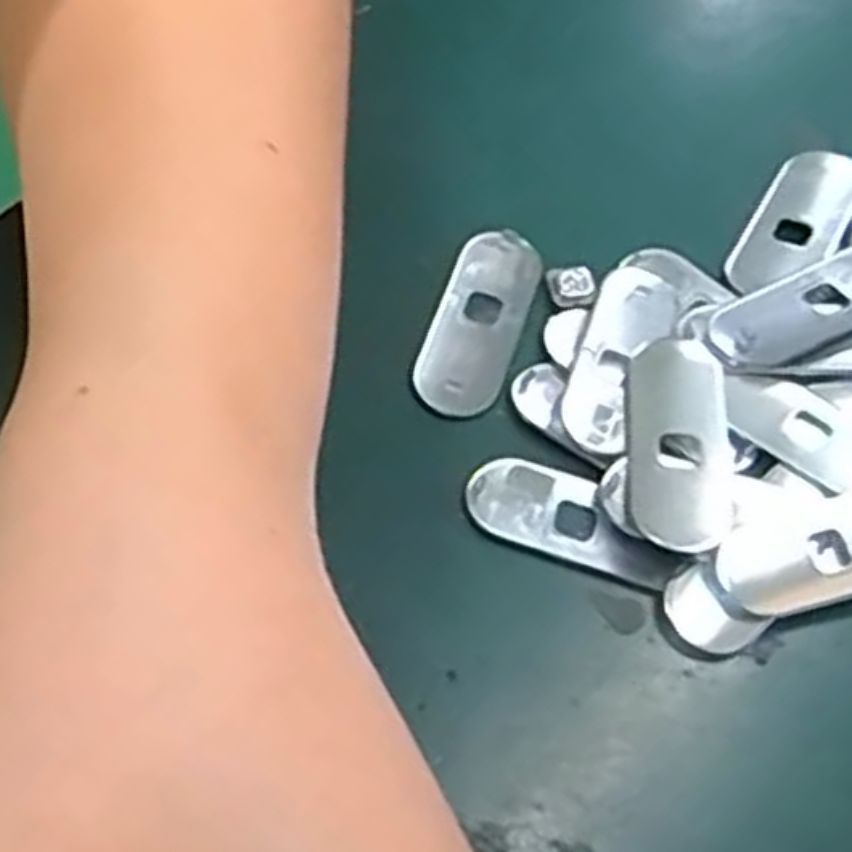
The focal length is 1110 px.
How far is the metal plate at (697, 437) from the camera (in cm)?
22.9
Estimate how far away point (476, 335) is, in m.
0.246
